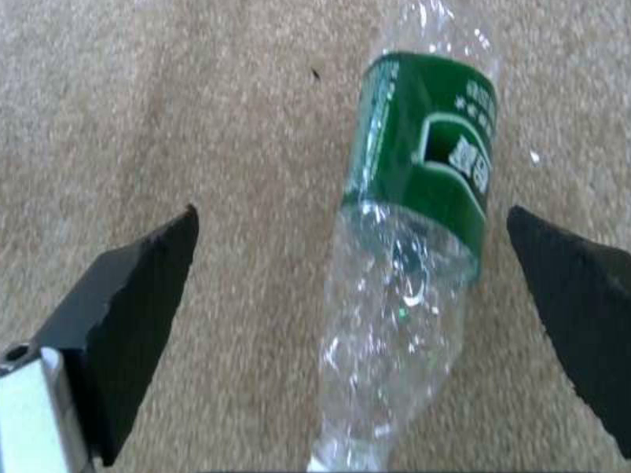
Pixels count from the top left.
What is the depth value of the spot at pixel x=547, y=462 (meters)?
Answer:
0.160 m
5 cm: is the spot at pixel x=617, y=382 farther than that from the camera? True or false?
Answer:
true
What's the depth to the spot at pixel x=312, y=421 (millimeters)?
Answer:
174 mm
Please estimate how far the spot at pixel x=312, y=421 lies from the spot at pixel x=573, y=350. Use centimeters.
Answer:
11.2 cm
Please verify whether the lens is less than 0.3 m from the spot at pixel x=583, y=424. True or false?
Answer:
true
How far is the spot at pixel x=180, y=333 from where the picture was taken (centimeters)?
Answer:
18.5 cm
